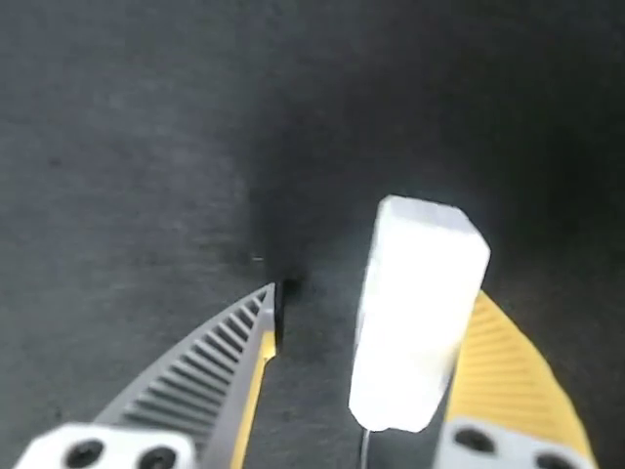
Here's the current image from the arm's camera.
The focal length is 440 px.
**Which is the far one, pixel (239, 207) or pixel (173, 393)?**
Pixel (239, 207).

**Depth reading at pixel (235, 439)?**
84 mm.

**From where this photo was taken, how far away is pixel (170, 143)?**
104 mm.

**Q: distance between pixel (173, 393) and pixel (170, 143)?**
55 mm.

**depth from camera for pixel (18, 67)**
97 mm.

